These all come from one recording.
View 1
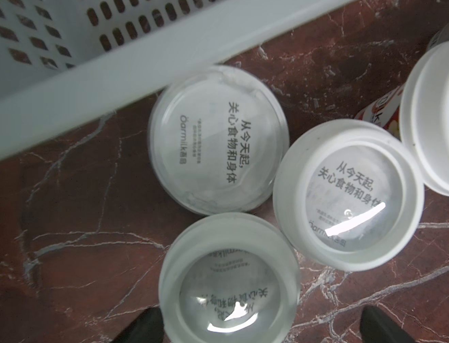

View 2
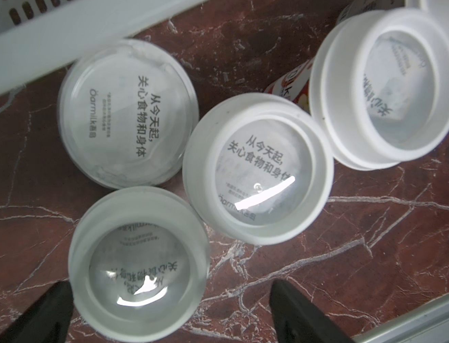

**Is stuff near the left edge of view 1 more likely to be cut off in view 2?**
Yes

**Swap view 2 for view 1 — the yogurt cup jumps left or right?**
Right

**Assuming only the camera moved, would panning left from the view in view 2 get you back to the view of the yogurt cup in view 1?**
Yes

